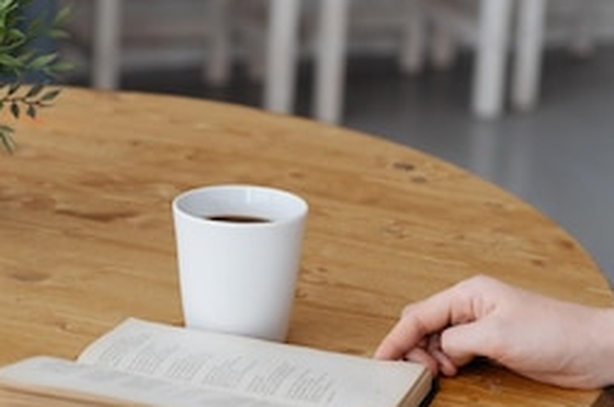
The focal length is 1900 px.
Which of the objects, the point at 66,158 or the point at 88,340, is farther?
the point at 66,158

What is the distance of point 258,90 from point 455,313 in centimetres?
284

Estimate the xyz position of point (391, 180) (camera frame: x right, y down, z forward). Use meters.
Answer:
(0.07, -0.02, 1.58)

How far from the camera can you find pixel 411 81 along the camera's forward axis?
417 centimetres

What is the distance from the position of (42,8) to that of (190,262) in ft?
6.19

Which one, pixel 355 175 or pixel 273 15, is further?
pixel 273 15

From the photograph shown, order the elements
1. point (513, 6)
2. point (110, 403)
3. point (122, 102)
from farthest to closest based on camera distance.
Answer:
point (513, 6)
point (122, 102)
point (110, 403)

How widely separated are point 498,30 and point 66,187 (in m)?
2.48

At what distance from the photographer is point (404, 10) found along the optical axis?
13.8 feet

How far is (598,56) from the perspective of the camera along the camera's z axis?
14.6ft

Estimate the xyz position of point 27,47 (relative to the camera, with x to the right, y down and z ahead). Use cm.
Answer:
(-21, -12, 141)

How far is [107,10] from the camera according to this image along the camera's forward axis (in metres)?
3.58

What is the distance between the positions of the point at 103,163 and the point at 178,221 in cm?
41

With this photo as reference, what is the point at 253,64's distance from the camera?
4099mm

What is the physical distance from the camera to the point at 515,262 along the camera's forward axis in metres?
1.40

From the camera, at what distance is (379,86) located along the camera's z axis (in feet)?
13.5

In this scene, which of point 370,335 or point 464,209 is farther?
point 464,209

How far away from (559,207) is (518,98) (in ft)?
2.19

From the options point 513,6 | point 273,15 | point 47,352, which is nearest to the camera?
point 47,352

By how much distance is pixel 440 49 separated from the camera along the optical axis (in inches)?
168

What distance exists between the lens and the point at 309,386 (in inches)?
43.3

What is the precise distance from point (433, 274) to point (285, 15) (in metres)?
2.36

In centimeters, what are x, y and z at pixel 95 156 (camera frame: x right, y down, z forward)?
(-18, -4, 160)
